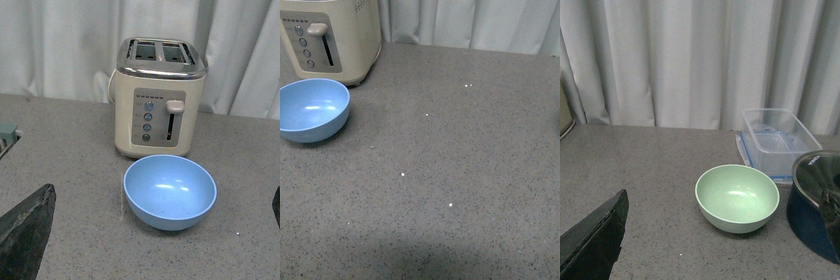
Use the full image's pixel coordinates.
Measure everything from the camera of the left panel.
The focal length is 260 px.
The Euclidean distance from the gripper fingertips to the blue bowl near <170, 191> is 34.4 centimeters.
